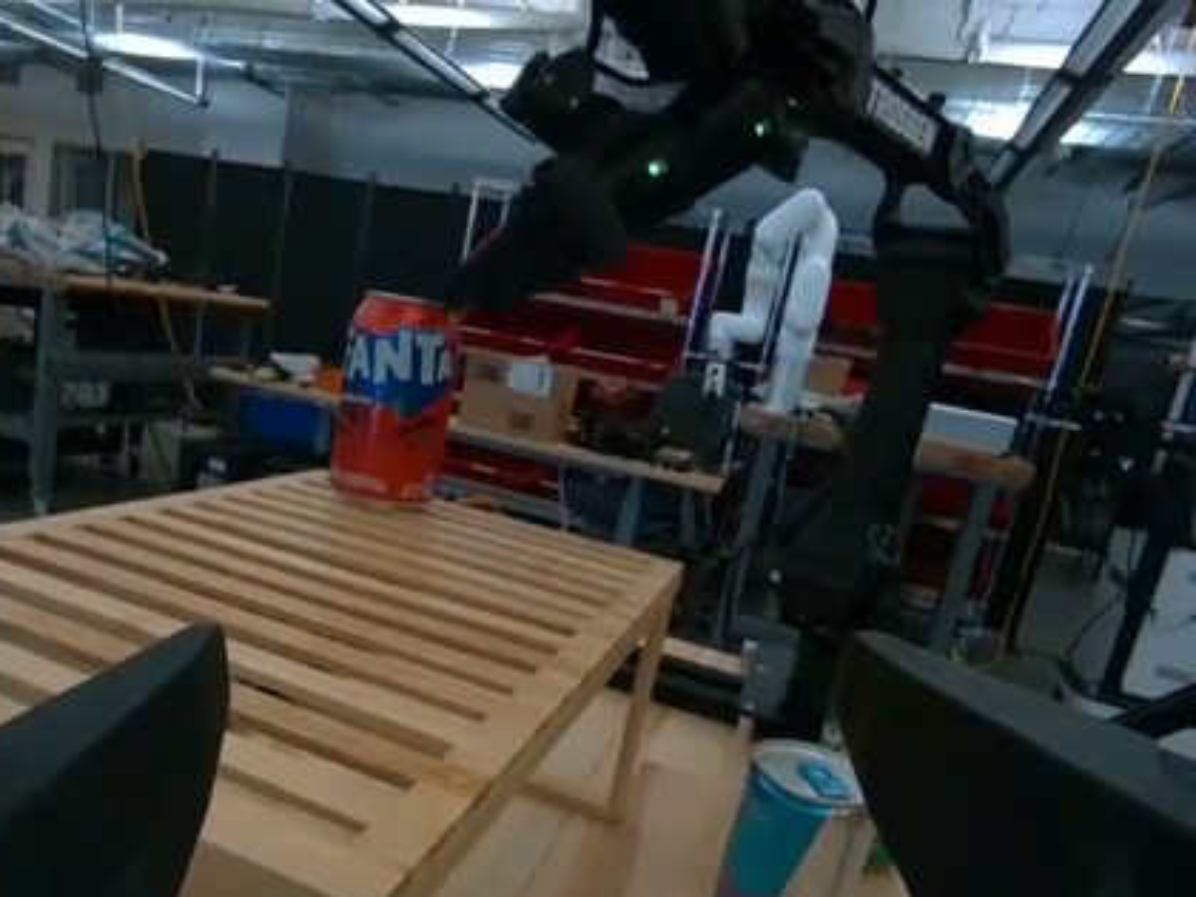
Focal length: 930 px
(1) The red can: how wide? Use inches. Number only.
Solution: 2.4
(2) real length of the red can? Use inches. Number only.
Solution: 4.5
